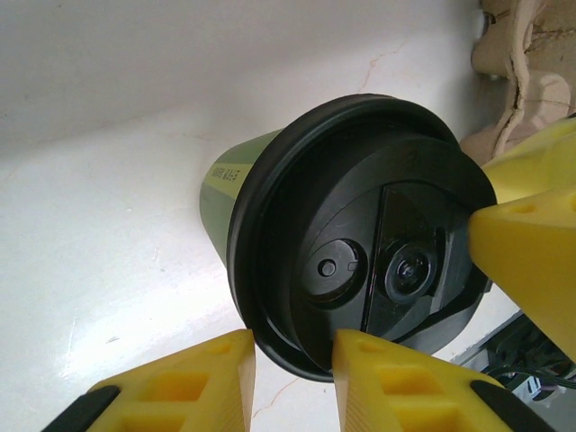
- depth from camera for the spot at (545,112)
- About 0.235 metres from the camera.
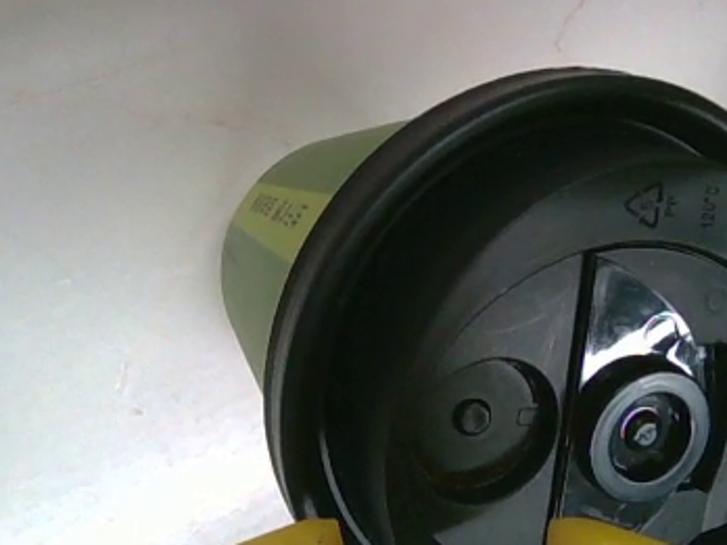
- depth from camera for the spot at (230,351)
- About 0.214 metres from the camera.
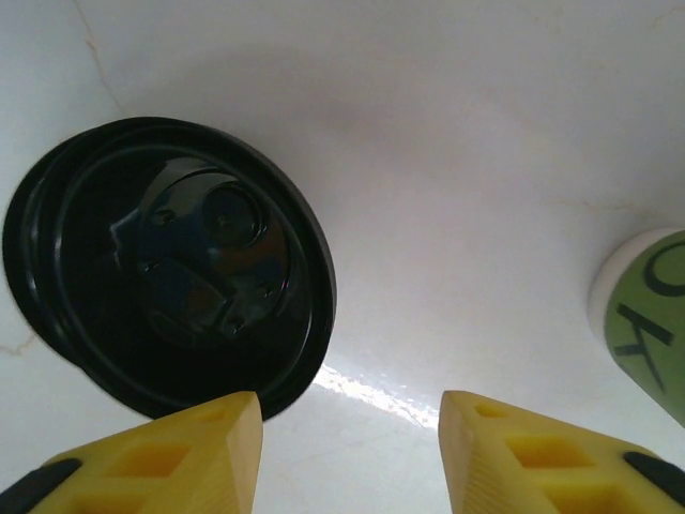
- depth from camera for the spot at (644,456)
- About 0.062 metres from the camera.
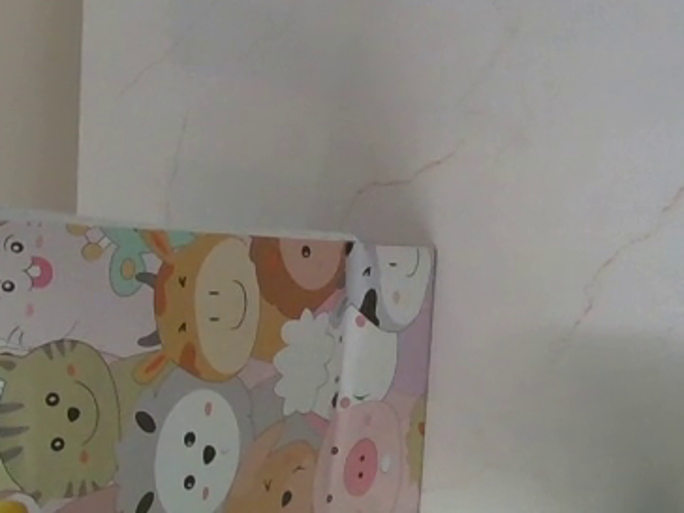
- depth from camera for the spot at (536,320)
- About 0.329 metres from the camera.
